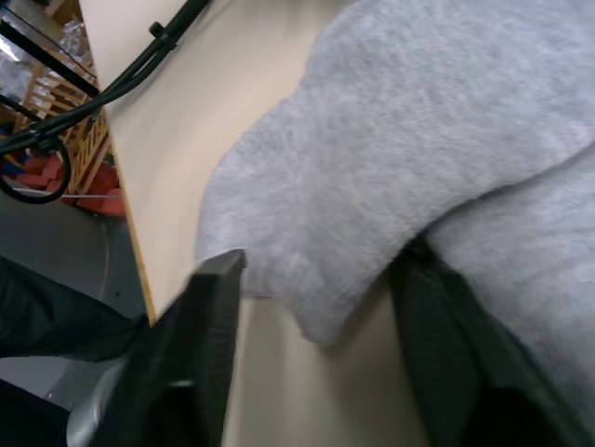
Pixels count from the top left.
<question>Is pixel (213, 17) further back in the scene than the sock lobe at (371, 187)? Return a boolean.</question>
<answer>true</answer>
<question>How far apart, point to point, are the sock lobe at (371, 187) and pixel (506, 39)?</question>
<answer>About 4.1 centimeters, straight-line.</answer>
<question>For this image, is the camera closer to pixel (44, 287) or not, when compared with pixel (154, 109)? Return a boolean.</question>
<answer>false</answer>
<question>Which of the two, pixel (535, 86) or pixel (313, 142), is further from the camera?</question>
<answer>Probably pixel (313, 142).</answer>
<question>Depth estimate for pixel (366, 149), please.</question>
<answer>Somewhere near 8.1 centimeters.</answer>
